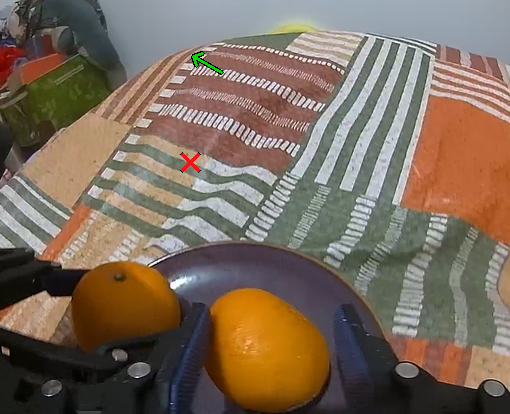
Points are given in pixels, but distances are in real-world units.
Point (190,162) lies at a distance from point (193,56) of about 187mm.
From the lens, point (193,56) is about 381mm away.
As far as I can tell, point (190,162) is 297mm from the camera.
